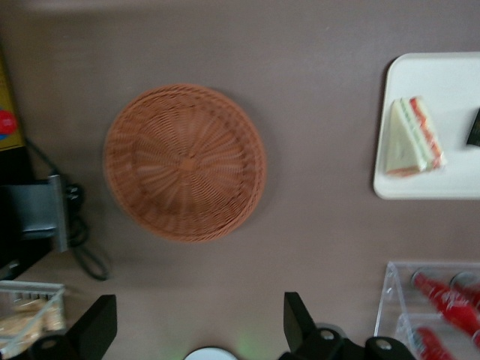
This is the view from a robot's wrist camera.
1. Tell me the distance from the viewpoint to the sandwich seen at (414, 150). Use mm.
Somewhere near 488 mm.
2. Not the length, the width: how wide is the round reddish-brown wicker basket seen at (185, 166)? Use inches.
Somewhere near 11.4 in.
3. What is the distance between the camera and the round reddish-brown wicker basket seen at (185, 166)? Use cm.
That's 56.8 cm.
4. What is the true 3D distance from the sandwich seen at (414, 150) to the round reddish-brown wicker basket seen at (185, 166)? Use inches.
roughly 16.1 in
